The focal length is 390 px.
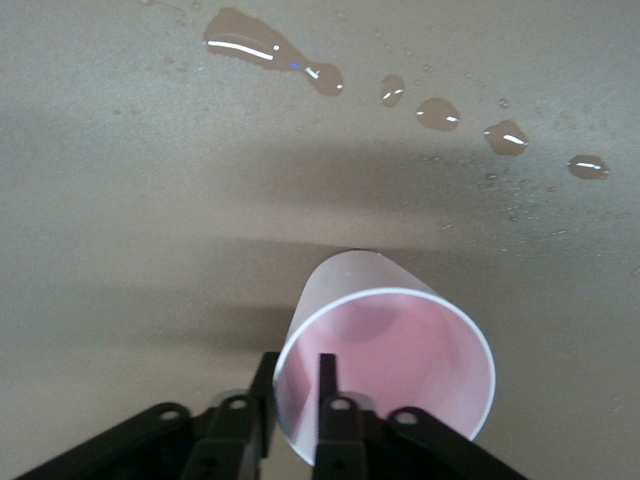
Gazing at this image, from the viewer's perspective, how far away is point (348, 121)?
0.620 ft

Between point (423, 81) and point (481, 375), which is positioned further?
point (423, 81)

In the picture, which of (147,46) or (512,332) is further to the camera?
(512,332)

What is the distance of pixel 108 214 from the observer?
0.641ft

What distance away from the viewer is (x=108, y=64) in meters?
0.178

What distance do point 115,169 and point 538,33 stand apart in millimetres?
214

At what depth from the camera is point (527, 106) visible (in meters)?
0.191

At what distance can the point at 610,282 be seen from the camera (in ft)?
0.714

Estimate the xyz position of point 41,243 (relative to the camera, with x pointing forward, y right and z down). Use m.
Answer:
(0.198, -0.145, 0.000)

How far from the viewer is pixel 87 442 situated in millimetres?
101

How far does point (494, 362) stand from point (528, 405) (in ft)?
0.131

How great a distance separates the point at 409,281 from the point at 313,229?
7.0 centimetres

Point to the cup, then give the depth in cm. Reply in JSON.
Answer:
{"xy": [385, 351], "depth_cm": 20.1}

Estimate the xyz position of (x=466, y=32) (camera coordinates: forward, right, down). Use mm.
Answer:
(181, 67, -100)

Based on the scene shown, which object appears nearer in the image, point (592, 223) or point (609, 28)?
point (609, 28)

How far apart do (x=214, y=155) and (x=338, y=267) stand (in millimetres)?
83

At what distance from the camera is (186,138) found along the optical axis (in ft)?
0.616

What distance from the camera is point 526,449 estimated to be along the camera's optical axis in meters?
0.246
